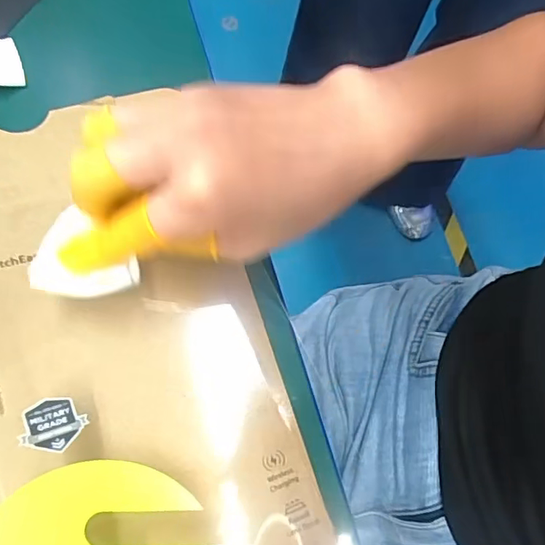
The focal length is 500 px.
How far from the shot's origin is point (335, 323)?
0.443 meters

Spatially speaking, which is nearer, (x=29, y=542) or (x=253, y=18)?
(x=29, y=542)

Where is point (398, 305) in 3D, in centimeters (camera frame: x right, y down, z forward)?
(10.8, 2.9, 44.2)

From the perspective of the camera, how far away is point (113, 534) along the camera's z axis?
0.183 m

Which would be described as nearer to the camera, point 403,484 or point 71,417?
point 71,417

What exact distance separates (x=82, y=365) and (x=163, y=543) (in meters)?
0.095

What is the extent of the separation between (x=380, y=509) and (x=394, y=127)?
27.8 centimetres

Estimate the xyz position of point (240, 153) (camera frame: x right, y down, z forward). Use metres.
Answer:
(-0.012, -0.044, 0.192)

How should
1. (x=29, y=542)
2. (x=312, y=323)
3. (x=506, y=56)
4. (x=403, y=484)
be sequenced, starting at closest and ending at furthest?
1. (x=29, y=542)
2. (x=506, y=56)
3. (x=403, y=484)
4. (x=312, y=323)

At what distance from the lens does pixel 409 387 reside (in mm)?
374

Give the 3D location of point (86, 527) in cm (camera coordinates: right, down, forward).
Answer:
(-7.1, 9.7, 18.1)

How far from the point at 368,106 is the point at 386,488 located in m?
0.276

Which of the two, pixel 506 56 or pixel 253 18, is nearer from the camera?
pixel 506 56

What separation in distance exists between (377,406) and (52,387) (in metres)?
0.254

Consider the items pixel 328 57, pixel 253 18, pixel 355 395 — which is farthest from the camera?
pixel 253 18

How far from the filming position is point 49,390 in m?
0.232

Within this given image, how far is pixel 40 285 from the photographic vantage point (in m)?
0.220

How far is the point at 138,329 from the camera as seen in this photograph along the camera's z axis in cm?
25.3

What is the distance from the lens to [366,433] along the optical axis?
0.398 metres

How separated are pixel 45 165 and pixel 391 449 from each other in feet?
0.995

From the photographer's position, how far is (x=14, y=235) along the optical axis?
0.856 ft

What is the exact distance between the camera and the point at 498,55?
1.016ft

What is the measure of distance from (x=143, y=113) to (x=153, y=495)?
152 millimetres
